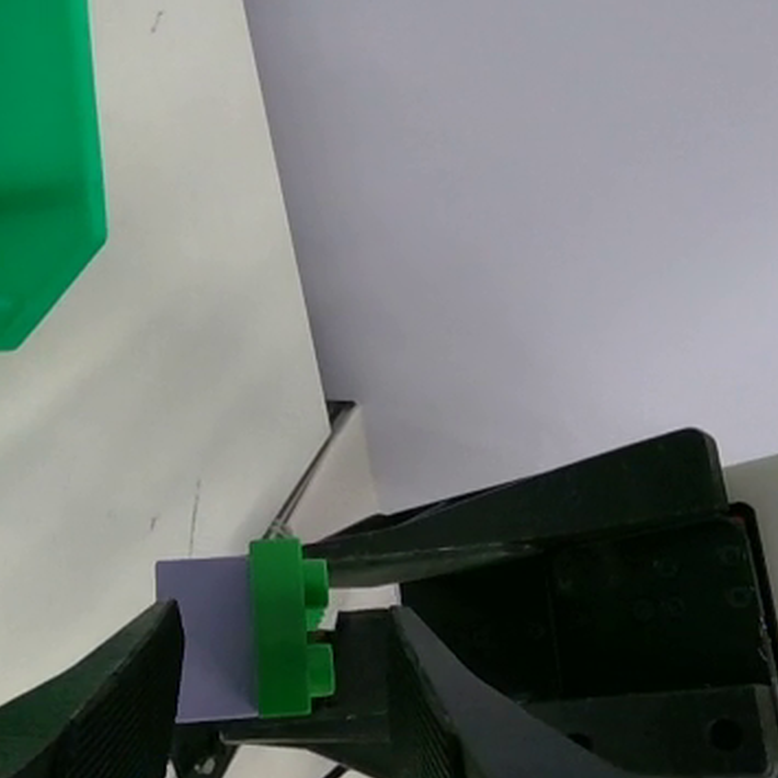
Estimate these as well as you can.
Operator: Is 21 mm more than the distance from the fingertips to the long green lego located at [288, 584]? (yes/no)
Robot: yes
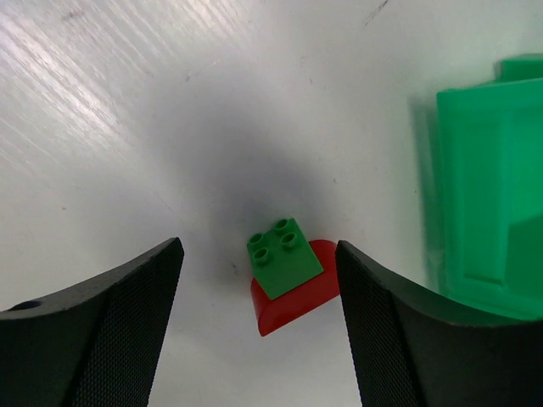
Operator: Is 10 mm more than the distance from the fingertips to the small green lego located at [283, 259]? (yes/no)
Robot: no
